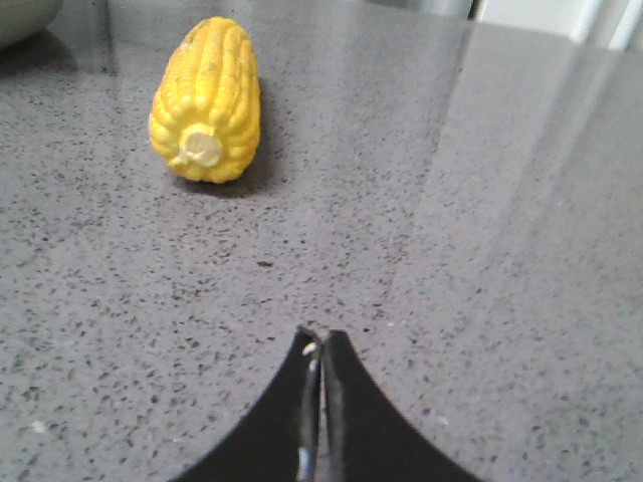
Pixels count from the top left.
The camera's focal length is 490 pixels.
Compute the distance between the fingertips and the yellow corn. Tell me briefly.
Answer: 132 mm, roughly.
